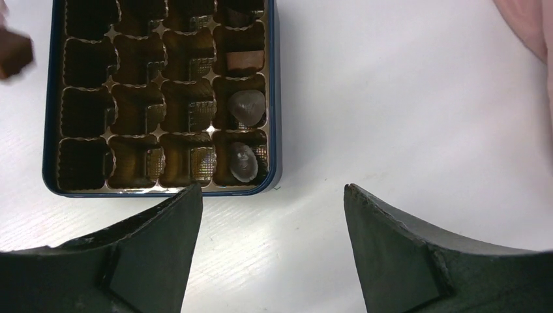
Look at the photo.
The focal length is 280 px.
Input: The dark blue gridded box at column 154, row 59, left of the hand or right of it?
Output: Confirmed: left.
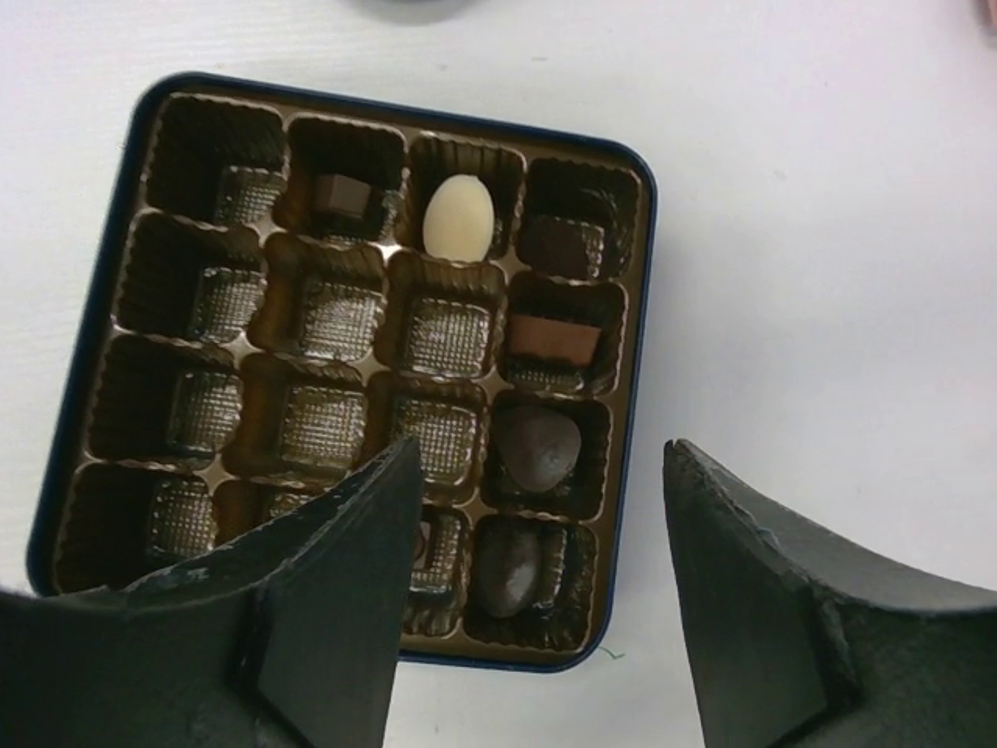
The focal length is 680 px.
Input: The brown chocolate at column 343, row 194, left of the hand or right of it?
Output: Confirmed: left.
